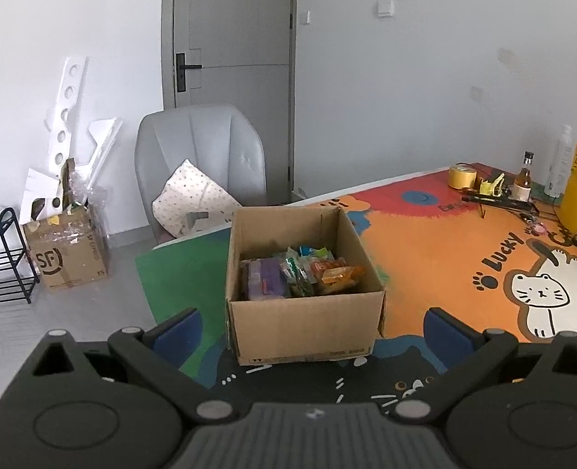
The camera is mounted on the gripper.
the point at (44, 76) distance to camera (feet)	4.3
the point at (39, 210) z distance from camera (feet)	4.8
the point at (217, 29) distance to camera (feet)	5.7
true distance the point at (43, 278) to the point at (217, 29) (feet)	5.7
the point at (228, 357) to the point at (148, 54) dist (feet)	6.0
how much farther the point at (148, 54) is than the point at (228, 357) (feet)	4.0
